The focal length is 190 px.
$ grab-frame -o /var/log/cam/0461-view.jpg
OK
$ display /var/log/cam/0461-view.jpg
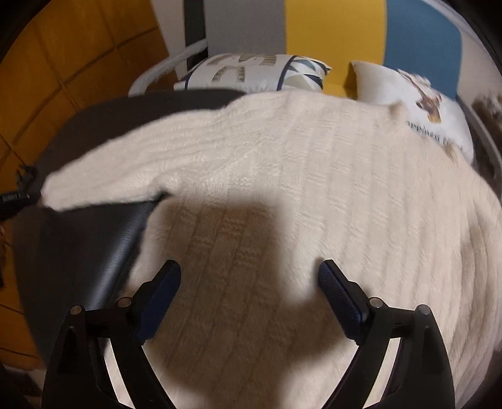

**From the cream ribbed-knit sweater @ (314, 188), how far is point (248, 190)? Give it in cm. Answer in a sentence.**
As the crow flies, the cream ribbed-knit sweater @ (314, 188) to point (248, 190) is 5.0 cm.

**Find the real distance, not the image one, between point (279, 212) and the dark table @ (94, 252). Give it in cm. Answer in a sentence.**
The distance from point (279, 212) to the dark table @ (94, 252) is 19.5 cm.

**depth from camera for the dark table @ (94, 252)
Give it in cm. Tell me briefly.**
The dark table @ (94, 252) sits 15.6 cm from the camera.

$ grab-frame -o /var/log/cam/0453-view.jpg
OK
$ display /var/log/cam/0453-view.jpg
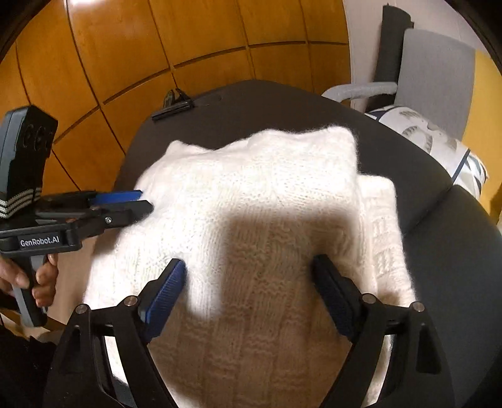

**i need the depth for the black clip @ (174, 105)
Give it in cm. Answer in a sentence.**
The distance between the camera and the black clip @ (174, 105) comes out to 56.6 cm.

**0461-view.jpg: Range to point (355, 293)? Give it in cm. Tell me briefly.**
The camera is separated from point (355, 293) by 7.5 cm.

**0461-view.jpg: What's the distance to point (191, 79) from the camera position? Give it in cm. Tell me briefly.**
The z-distance from the camera to point (191, 79) is 51.5 cm.

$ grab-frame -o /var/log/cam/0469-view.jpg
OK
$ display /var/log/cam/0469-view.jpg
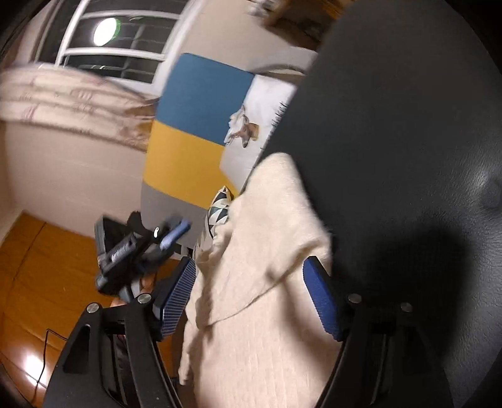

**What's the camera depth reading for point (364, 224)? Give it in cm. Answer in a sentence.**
Relative to the camera, point (364, 224) sits at a depth of 11.8 cm.

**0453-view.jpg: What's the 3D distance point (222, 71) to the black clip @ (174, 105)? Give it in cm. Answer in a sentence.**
The segment joining point (222, 71) and the black clip @ (174, 105) has a length of 41.9 cm.

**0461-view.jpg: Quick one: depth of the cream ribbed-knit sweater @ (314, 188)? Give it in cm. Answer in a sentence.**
The cream ribbed-knit sweater @ (314, 188) lies at roughly 13.9 cm from the camera.

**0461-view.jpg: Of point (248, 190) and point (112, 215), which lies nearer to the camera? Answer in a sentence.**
Of point (248, 190) and point (112, 215), the shallower in depth is point (248, 190).

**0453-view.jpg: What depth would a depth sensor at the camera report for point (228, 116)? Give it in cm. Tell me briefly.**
The distance between the lens and point (228, 116) is 43.3 cm.

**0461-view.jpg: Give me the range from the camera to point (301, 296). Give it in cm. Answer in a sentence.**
From the look of it, point (301, 296) is 10.9 cm from the camera.

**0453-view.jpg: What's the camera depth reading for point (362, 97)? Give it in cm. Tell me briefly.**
The z-distance from the camera to point (362, 97) is 51.7 cm.

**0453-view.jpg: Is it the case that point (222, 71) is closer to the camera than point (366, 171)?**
no

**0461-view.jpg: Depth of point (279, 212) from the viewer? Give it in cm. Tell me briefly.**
The range from the camera to point (279, 212) is 13.6 cm.

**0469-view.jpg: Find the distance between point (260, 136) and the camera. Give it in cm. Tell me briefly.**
Point (260, 136) appears at a camera distance of 61.6 cm.

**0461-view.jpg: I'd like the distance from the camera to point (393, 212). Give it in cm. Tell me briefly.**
Measured from the camera, point (393, 212) is 12.2 cm away.

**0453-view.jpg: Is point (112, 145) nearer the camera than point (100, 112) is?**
no

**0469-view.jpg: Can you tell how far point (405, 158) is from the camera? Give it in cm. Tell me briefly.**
Looking through the camera, point (405, 158) is about 9.2 cm away.

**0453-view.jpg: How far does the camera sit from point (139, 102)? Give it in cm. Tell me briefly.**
The distance between the lens and point (139, 102) is 72.9 cm.

